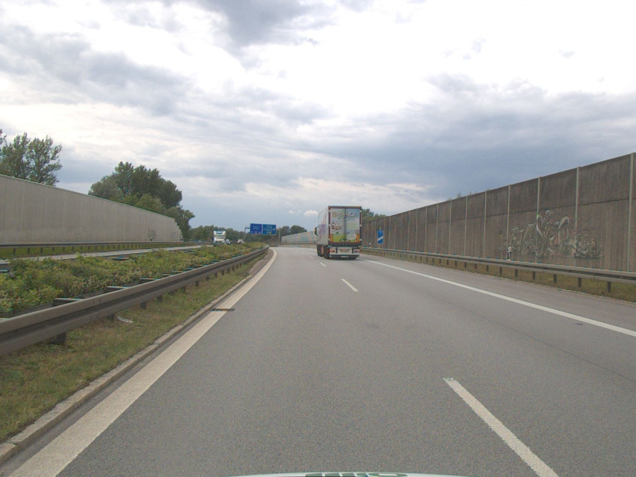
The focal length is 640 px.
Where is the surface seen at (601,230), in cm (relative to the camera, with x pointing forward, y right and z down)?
(2281, 1010, -28)

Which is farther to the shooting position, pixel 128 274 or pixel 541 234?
pixel 541 234

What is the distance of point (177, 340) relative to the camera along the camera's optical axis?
385 inches

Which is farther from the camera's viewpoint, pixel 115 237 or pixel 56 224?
pixel 115 237

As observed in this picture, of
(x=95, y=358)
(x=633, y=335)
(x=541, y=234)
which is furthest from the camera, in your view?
(x=541, y=234)

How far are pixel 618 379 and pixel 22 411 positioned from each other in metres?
6.09

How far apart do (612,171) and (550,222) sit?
547 centimetres

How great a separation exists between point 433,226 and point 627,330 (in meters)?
39.2

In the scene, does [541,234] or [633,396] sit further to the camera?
[541,234]

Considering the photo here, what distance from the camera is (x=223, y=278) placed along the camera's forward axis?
22.3 m

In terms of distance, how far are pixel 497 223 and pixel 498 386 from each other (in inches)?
1144

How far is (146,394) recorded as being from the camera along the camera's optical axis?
6406 mm

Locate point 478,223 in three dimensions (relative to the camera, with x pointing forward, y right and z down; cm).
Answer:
(3820, 956, -85)

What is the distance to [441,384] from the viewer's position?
22.6ft

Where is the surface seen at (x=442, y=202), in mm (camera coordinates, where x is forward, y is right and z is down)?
(47263, 9194, -2536)

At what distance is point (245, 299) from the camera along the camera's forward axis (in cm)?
1633

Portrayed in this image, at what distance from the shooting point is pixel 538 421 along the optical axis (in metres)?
5.56

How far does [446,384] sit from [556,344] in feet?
11.0

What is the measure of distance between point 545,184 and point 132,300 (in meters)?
22.7

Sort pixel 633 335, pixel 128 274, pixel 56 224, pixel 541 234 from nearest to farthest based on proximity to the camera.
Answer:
pixel 633 335, pixel 128 274, pixel 541 234, pixel 56 224

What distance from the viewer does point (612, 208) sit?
22.1 meters

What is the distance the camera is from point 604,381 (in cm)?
697

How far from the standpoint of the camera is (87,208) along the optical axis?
54172mm
